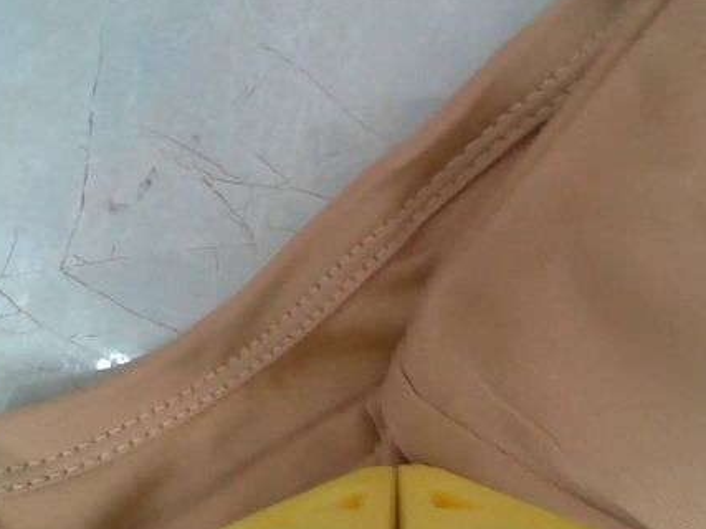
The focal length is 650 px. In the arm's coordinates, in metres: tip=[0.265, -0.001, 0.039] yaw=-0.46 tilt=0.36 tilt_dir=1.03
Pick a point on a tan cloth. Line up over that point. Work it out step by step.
Tan cloth: pixel (627, 296)
Where the gripper would land: (393, 453)
Error right in the picture ~ 0.039 m
Error up in the picture ~ 0.026 m
Picture right, in the arm's axes = (cos(yaw), sin(yaw)) = (cos(-0.46), sin(-0.46)) = (0.896, -0.444)
Picture up, in the arm's axes = (-sin(yaw), cos(yaw)) = (0.444, 0.896)
Move = error right * picture right + error up * picture up = 0.039 * (0.896, -0.444) + 0.026 * (0.444, 0.896) = (0.046, 0.006) m
Goal = tip + move = (0.265, -0.001) + (0.046, 0.006) = (0.311, 0.005) m
Distance to move = sqrt(0.046**2 + 0.006**2) = 0.046 m
Already lined up (within 0.02 m)? 0.046 >= 0.02, so no
